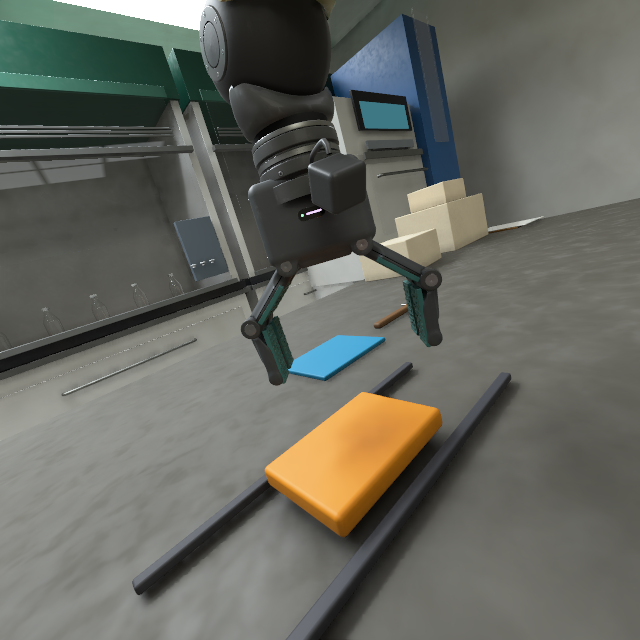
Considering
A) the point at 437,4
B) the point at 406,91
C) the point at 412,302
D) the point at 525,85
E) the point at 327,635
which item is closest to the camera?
the point at 327,635

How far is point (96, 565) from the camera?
0.827 ft

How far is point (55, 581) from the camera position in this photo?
248mm

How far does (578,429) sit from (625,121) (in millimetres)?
3131

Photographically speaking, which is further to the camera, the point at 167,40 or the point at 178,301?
the point at 167,40

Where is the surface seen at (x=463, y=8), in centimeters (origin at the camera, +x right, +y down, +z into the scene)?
(118.6, -257.5, 263.4)

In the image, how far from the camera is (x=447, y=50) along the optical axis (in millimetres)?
2817

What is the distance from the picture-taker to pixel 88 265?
220.5cm

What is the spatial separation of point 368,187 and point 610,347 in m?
1.82

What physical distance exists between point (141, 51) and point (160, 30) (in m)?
1.31

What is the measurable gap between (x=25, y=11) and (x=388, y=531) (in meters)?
3.58

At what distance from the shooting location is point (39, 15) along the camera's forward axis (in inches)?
86.92

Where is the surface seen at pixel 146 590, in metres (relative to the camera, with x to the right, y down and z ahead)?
(-0.119, 0.185, 0.218)

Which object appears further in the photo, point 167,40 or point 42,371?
point 167,40

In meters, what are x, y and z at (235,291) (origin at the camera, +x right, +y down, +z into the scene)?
(-0.559, -0.188, 2.107)

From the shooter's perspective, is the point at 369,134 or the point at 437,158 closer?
the point at 369,134

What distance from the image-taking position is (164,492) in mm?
318

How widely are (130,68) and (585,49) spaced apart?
298.4 cm

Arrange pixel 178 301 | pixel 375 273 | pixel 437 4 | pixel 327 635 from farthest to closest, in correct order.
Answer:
pixel 437 4, pixel 178 301, pixel 375 273, pixel 327 635

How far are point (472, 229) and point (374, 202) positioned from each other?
0.72 meters

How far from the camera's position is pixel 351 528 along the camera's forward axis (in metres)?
0.20

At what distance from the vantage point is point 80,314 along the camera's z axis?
217.5 cm

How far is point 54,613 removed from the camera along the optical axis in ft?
0.73
